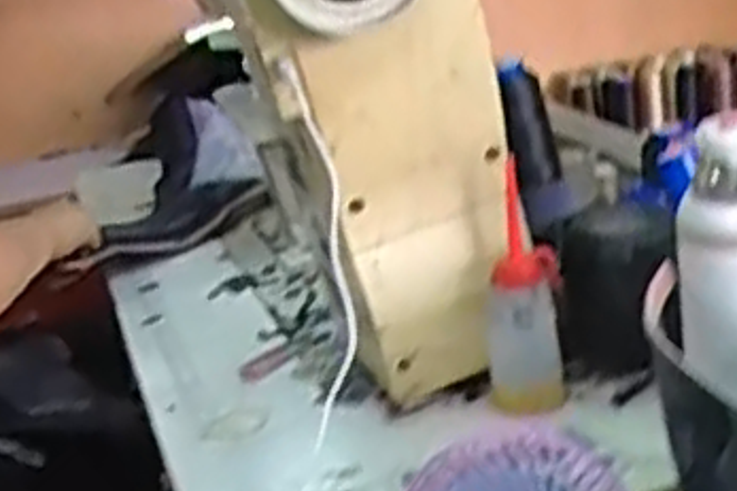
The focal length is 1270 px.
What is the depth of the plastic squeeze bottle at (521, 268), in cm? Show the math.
Edges: (511, 154), (527, 415)
Actual span ≈ 19.1 cm
Apparent span = √((527 - 511)² + (415 - 154)²) = 261 px
Distance = focal length · actual span / apparent span = 1270 · 19.1 / 261 = 92.9 cm
